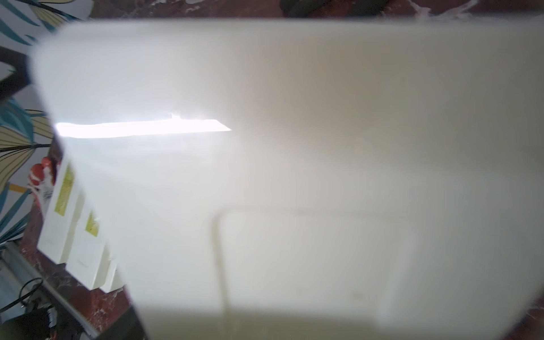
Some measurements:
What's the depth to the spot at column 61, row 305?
Its depth is about 16.5in.
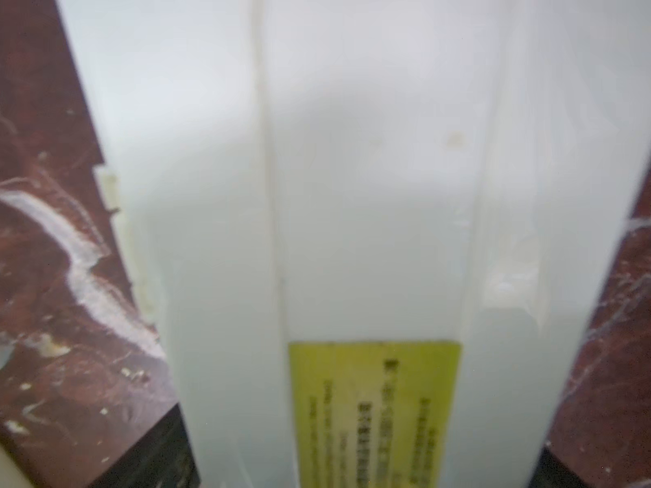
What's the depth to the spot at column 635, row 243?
Its depth is about 3.4in.
